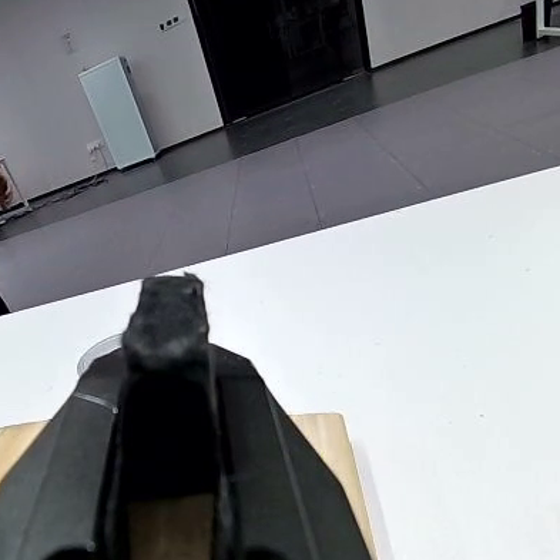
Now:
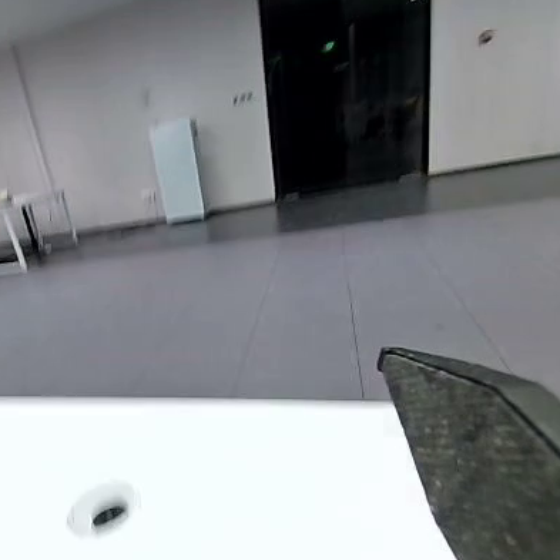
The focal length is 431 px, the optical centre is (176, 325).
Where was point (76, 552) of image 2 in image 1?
hidden
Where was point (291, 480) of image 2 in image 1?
[285, 289]
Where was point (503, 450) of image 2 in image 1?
on the gripper
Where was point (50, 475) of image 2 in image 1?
[54, 352]
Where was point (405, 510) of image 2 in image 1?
[395, 277]
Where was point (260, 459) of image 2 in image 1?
[252, 284]
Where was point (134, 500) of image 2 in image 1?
hidden
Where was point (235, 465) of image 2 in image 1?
[230, 295]
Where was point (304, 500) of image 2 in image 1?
[300, 298]
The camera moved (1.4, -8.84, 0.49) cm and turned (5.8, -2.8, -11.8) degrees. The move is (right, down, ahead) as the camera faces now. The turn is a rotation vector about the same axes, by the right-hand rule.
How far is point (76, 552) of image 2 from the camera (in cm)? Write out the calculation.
Same point in image 1: hidden, so can't triangulate
Depth ≈ 29.4 cm
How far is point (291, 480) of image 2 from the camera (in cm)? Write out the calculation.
Same point in image 1: (285, 289)
Lens distortion: small
Corrected for the turn = (285, 289) rotated by (-5.8, 2.8, 11.8) degrees = (308, 358)
Shift in y = 358 − 480 = -122 px
Pixels from centre = 358 − 325 = 33 px
Depth = (focal length × move down − pixels from centre × move ahead) ÷ shift = (431 × (-8.84) − 33 × 0.49) ÷ (-122) = (-3810.04 − 16.17) ÷ (-122) = -3826.21 ÷ (-122) = 31.4 cm
